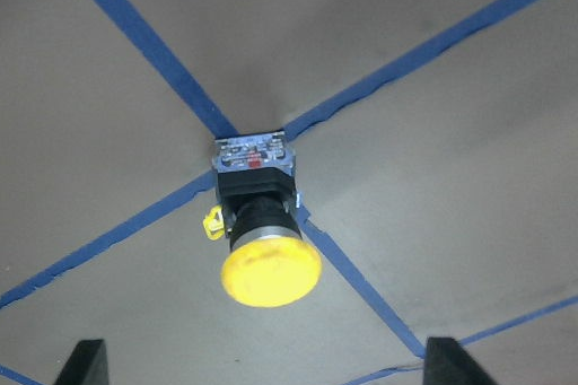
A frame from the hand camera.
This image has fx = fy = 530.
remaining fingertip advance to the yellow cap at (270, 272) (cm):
4.1
